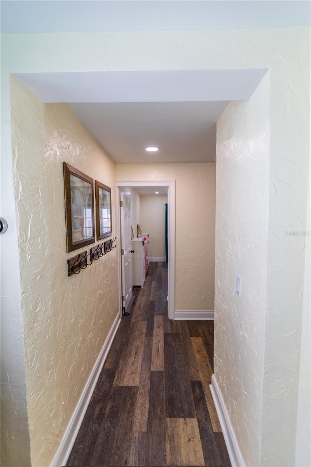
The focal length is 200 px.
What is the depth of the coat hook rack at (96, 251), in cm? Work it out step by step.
Edges: (102, 243), (91, 262)
Real size ≈ 20.8 cm
Apparent size = √((102 − 91)² + (262 − 243)²) = 22 px
Distance = focal length × real size / apparent size = 200 × 20.8 / 22 = 189.1 cm
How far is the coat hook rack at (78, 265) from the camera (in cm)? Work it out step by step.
Edges: (86, 251), (68, 276)
Real size ≈ 22.2 cm
Apparent size = √((86 − 68)² + (276 − 251)²) = 31 px
Distance = focal length × real size / apparent size = 200 × 22.2 / 31 = 143.2 cm
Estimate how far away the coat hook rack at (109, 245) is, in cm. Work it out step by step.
Edges: (115, 237), (104, 254)
Real size ≈ 22.5 cm
Apparent size = √((115 − 104)² + (254 − 237)²) = 20 px
Distance = focal length × real size / apparent size = 200 × 22.5 / 20 = 225.0 cm
